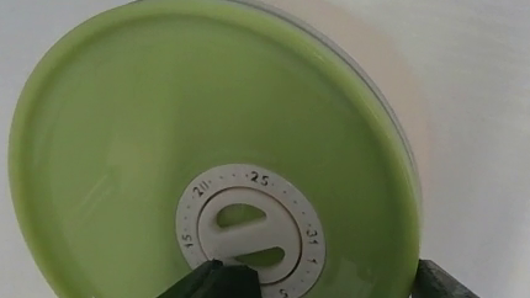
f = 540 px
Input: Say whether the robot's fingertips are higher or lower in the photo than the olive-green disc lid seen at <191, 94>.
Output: Lower.
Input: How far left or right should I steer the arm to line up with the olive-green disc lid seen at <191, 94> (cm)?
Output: Left 3.2 cm.
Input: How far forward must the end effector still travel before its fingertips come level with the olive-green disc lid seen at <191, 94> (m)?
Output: 0.025 m.
